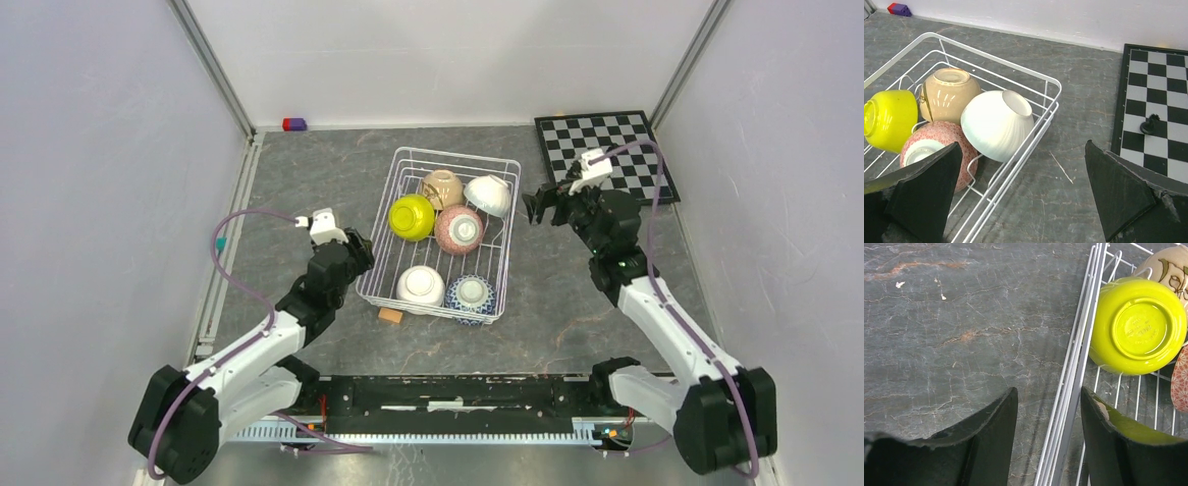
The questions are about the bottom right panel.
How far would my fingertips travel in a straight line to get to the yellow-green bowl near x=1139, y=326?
roughly 4.6 inches

